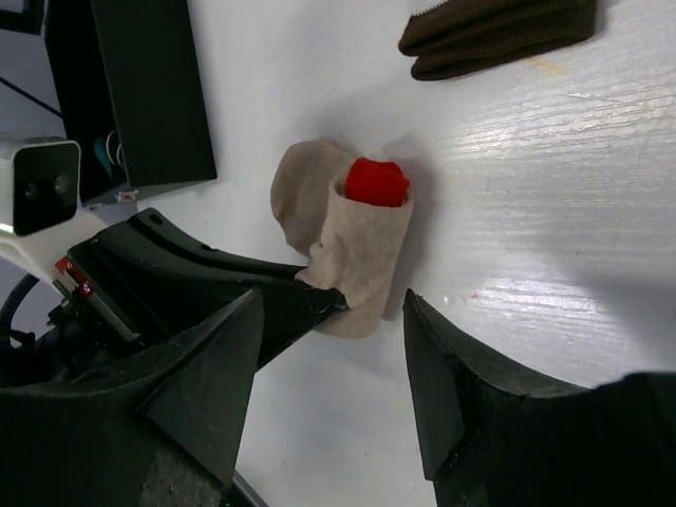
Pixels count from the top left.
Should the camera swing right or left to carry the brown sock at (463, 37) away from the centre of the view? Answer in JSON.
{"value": "left"}
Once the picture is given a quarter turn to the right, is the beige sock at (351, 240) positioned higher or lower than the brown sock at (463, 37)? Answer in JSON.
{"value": "higher"}
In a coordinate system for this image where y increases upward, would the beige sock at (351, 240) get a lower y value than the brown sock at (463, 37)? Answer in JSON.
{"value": "yes"}
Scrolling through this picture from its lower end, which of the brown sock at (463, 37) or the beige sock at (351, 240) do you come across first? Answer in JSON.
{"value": "the beige sock"}
